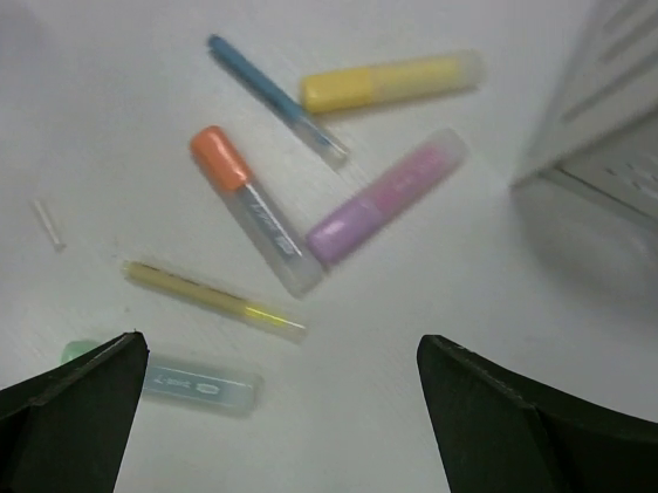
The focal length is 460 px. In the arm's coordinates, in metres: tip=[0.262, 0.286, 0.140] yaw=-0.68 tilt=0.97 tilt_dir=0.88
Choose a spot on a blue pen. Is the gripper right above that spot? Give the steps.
Blue pen: pixel (295, 116)
Where the gripper would land: (279, 339)
Offset right in the image ~ 0.011 m
Offset up in the image ~ 0.140 m
Image right, in the arm's axes = (cos(yaw), sin(yaw)) = (cos(-0.68), sin(-0.68)) = (0.778, -0.629)
Image up, in the arm's axes = (-sin(yaw), cos(yaw)) = (0.629, 0.778)
Move = offset right * image right + offset up * image up = 0.011 * (0.778, -0.629) + 0.140 * (0.629, 0.778) = (0.097, 0.102) m
Goal = tip + move = (0.262, 0.286) + (0.097, 0.102) = (0.359, 0.388) m
Distance to move = sqrt(0.097**2 + 0.102**2) = 0.141 m
Lined up (within 0.02 m)? 0.141 >= 0.02, so no
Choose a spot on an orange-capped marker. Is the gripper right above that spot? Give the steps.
Orange-capped marker: pixel (255, 211)
Where the gripper would land: (279, 339)
Offset right in the image ~ -0.014 m
Offset up in the image ~ 0.078 m
Image right, in the arm's axes = (cos(yaw), sin(yaw)) = (cos(-0.68), sin(-0.68)) = (0.778, -0.629)
Image up, in the arm's axes = (-sin(yaw), cos(yaw)) = (0.629, 0.778)
Move = offset right * image right + offset up * image up = -0.014 * (0.778, -0.629) + 0.078 * (0.629, 0.778) = (0.038, 0.069) m
Goal = tip + move = (0.262, 0.286) + (0.038, 0.069) = (0.300, 0.355) m
Distance to move = sqrt(0.038**2 + 0.069**2) = 0.079 m
Lined up (within 0.02 m)? 0.079 >= 0.02, so no
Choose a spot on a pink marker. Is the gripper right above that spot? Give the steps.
Pink marker: pixel (383, 199)
Where the gripper would land: (279, 339)
Offset right in the image ~ 0.064 m
Offset up in the image ~ 0.084 m
Image right, in the arm's axes = (cos(yaw), sin(yaw)) = (cos(-0.68), sin(-0.68)) = (0.778, -0.629)
Image up, in the arm's axes = (-sin(yaw), cos(yaw)) = (0.629, 0.778)
Move = offset right * image right + offset up * image up = 0.064 * (0.778, -0.629) + 0.084 * (0.629, 0.778) = (0.103, 0.025) m
Goal = tip + move = (0.262, 0.286) + (0.103, 0.025) = (0.365, 0.311) m
Distance to move = sqrt(0.103**2 + 0.025**2) = 0.106 m
Lined up (within 0.02 m)? 0.106 >= 0.02, so no
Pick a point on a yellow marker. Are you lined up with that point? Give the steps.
Yellow marker: pixel (360, 87)
Where the gripper would land: (279, 339)
Offset right in the image ~ 0.051 m
Offset up in the image ~ 0.156 m
Image right, in the arm's axes = (cos(yaw), sin(yaw)) = (cos(-0.68), sin(-0.68)) = (0.778, -0.629)
Image up, in the arm's axes = (-sin(yaw), cos(yaw)) = (0.629, 0.778)
Move = offset right * image right + offset up * image up = 0.051 * (0.778, -0.629) + 0.156 * (0.629, 0.778) = (0.138, 0.089) m
Goal = tip + move = (0.262, 0.286) + (0.138, 0.089) = (0.400, 0.375) m
Distance to move = sqrt(0.138**2 + 0.089**2) = 0.164 m
Lined up (within 0.02 m)? 0.164 >= 0.02, so no
